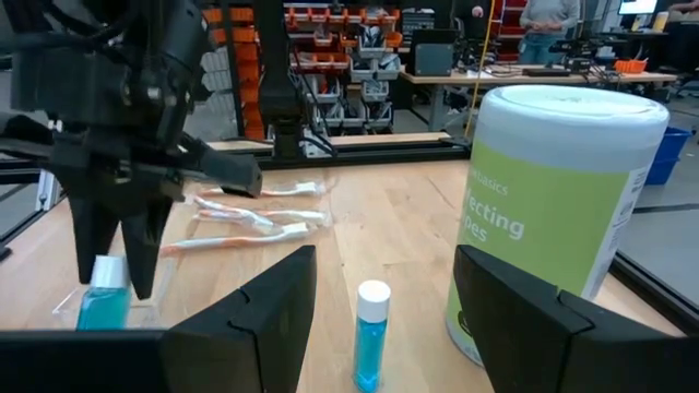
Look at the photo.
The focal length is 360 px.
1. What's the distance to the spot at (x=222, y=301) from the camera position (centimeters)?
Somewhere near 6.8 cm.
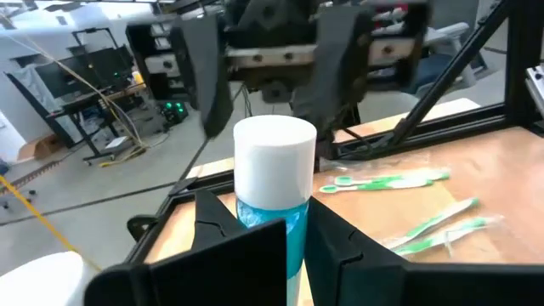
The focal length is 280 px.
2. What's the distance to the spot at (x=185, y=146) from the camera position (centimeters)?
Somewhere near 358.9 cm.
